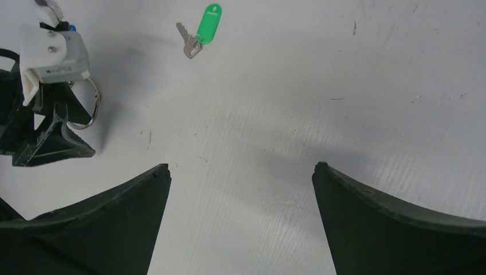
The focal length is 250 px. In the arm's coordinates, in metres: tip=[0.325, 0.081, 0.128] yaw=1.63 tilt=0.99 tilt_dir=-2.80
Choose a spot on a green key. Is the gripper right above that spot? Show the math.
Green key: pixel (210, 21)
Spot straight below the gripper: (286, 161)
Gap right in the image ≈ -0.086 m
Gap up in the image ≈ 0.162 m
Image right, in the arm's axes = (cos(yaw), sin(yaw)) = (cos(1.63), sin(1.63)) = (-0.059, 0.998)
Image up, in the arm's axes = (-sin(yaw), cos(yaw)) = (-0.998, -0.059)
Move = gap right * image right + gap up * image up = -0.086 * (-0.059, 0.998) + 0.162 * (-0.998, -0.059) = (-0.157, -0.095) m
Target = tip + move = (0.325, 0.081) + (-0.157, -0.095) = (0.168, -0.014) m
Distance to move = sqrt((-0.157)^2 + (-0.095)^2) = 0.184 m
Lined up (within 0.02 m)? 0.184 >= 0.02, so no
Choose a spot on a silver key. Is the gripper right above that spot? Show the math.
Silver key: pixel (193, 47)
Spot straight below the gripper: (286, 161)
Gap right in the image ≈ -0.112 m
Gap up in the image ≈ 0.138 m
Image right, in the arm's axes = (cos(yaw), sin(yaw)) = (cos(1.63), sin(1.63)) = (-0.059, 0.998)
Image up, in the arm's axes = (-sin(yaw), cos(yaw)) = (-0.998, -0.059)
Move = gap right * image right + gap up * image up = -0.112 * (-0.059, 0.998) + 0.138 * (-0.998, -0.059) = (-0.131, -0.120) m
Target = tip + move = (0.325, 0.081) + (-0.131, -0.120) = (0.194, -0.039) m
Distance to move = sqrt((-0.131)^2 + (-0.120)^2) = 0.178 m
Lined up (within 0.02 m)? 0.178 >= 0.02, so no
